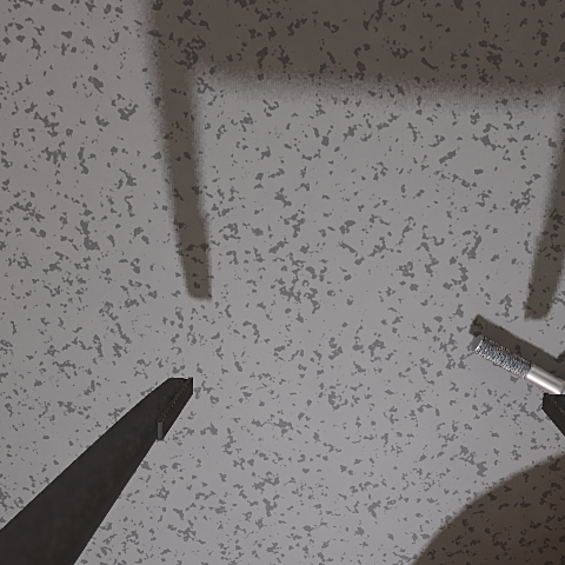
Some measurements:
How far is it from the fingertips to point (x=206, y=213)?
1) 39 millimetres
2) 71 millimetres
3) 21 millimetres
2) 71 millimetres
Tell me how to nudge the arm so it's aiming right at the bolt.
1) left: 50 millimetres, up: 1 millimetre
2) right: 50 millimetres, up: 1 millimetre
2) right: 50 millimetres, up: 1 millimetre
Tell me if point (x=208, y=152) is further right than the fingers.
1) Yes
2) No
2) No
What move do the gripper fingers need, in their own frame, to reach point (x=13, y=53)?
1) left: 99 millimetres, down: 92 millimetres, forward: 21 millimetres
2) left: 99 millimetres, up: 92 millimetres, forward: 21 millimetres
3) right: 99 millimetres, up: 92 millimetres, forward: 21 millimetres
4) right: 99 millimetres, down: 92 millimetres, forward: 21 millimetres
2) left: 99 millimetres, up: 92 millimetres, forward: 21 millimetres
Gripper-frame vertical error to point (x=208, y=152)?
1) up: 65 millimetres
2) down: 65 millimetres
1) up: 65 millimetres
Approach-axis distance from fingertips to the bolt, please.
16 millimetres
